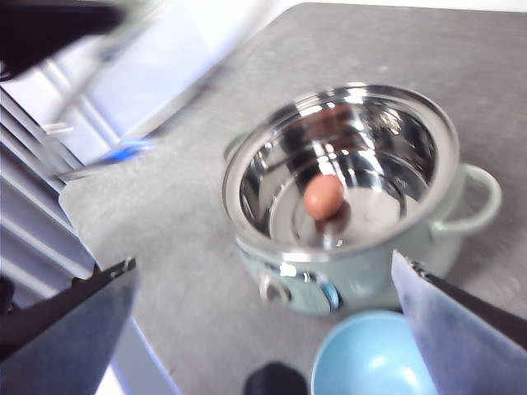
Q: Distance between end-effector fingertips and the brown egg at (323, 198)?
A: The brown egg at (323, 198) is 282 mm away.
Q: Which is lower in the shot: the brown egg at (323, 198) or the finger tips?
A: The finger tips are lower in the shot.
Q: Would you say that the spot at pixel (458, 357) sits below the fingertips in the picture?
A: Yes.
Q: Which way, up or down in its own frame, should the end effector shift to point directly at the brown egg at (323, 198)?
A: The gripper should go down.
